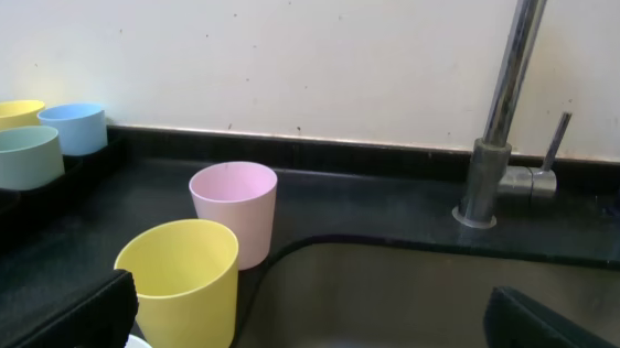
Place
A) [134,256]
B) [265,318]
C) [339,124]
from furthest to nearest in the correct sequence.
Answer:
[339,124]
[265,318]
[134,256]

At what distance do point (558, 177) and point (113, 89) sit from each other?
60.0cm

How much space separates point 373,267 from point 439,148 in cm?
20.3

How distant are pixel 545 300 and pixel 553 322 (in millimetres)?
306

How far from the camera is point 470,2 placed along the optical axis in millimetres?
394

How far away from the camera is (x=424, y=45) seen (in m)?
0.420

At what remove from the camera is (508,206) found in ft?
1.386

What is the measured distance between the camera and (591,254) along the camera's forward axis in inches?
13.81

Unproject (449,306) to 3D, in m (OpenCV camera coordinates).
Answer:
(0.119, 0.114, 0.309)

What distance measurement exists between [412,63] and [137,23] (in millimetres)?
347

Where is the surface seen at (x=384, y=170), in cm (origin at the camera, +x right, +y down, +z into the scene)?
(9.8, -0.5, 47.8)

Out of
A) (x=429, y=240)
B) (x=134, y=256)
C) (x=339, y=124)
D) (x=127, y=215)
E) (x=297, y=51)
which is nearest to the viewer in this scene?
(x=134, y=256)

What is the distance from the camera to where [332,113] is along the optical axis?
18.57 inches

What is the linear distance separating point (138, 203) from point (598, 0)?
21.95 inches

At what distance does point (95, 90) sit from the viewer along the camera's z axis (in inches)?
19.81

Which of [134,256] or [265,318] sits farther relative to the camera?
[265,318]

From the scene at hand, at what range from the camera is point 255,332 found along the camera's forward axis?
282 mm

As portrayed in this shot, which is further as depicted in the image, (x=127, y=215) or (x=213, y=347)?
(x=127, y=215)

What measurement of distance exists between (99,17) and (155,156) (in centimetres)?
19.3

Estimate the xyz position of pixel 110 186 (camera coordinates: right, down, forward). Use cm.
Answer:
(-25.4, 1.6, 45.8)

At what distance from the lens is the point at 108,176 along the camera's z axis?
47.8 centimetres

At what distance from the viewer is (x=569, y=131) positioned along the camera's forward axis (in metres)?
0.440

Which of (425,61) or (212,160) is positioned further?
(212,160)
